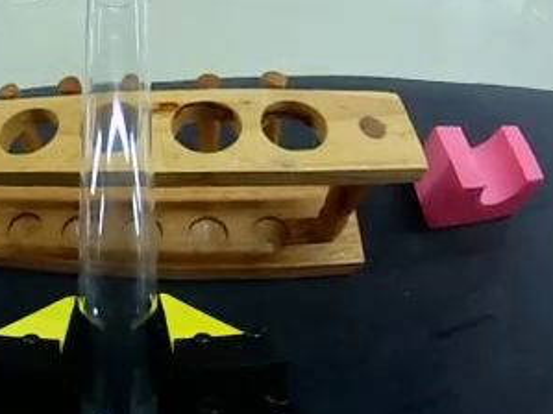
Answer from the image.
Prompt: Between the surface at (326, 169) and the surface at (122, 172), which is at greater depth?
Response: surface at (326, 169)

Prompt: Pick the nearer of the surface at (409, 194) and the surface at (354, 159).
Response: surface at (354, 159)

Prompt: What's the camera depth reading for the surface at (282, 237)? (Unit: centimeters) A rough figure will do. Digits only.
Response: 19

